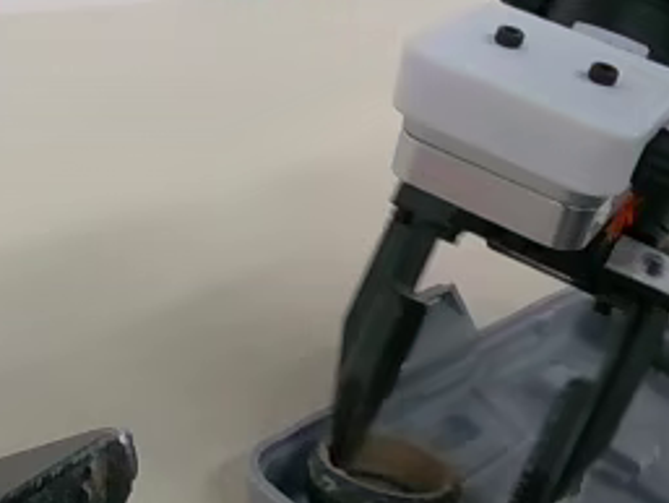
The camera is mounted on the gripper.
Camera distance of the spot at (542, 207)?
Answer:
19.1 cm.
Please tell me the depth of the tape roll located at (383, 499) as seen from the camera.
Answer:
25.2 cm.
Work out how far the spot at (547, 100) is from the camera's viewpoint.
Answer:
17.9 cm.
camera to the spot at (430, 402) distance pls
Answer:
31.0 cm.
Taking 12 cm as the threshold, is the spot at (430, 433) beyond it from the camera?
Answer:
Yes.
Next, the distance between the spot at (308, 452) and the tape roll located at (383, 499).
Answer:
2.6 cm.
